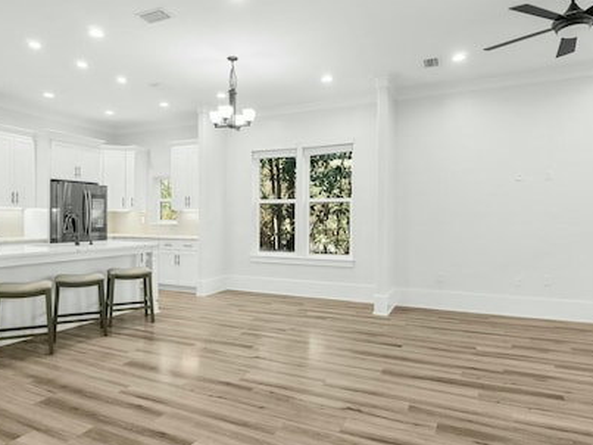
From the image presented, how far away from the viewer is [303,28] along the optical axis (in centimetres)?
426

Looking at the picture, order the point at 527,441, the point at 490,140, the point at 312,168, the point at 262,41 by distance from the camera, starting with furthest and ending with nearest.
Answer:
the point at 312,168
the point at 490,140
the point at 262,41
the point at 527,441

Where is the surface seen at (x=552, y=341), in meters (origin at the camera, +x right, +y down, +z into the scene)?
(2.58, 1.21, 4.63)

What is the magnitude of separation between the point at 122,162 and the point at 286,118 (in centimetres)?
328

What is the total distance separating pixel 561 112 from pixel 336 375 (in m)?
4.50

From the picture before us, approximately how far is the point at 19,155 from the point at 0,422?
519 centimetres

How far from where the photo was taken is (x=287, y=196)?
724 centimetres

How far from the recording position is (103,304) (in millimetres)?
4401

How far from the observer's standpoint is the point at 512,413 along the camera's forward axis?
9.32ft

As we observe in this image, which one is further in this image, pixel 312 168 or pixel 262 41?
pixel 312 168

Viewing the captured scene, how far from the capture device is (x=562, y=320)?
560 cm

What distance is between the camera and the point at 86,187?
7.11 m

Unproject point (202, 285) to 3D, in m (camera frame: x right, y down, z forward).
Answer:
(-1.53, 1.01, 6.82)

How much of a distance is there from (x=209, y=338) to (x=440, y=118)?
430cm

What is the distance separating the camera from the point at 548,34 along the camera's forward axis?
4.57 metres

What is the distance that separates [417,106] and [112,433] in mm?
5585

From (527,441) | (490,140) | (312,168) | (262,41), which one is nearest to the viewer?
(527,441)

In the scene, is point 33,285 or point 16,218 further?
point 16,218

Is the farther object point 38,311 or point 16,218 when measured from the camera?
point 16,218

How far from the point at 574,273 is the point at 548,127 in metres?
1.84

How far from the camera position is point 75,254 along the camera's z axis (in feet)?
14.2

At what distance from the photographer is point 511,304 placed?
19.1ft

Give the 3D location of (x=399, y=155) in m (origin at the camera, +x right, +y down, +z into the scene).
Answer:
(1.46, -0.96, 6.42)
